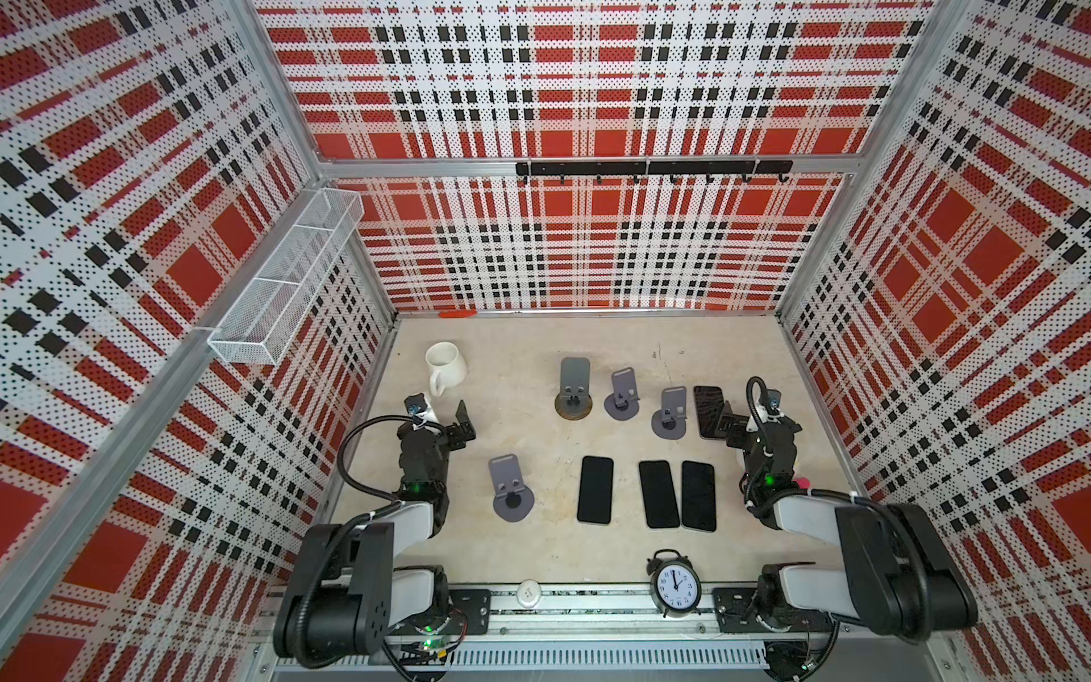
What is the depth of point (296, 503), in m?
0.856
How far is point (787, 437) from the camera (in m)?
0.690
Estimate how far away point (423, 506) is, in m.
0.635
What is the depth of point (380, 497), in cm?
64.9
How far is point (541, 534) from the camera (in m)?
0.845
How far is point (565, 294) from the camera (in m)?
1.272
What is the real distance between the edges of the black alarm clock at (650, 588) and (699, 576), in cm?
9.2
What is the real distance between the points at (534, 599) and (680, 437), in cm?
46.1
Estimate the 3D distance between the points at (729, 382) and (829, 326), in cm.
29.1
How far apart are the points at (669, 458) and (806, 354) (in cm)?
54.7
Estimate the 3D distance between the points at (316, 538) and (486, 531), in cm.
42.9
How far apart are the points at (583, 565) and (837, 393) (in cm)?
74.9
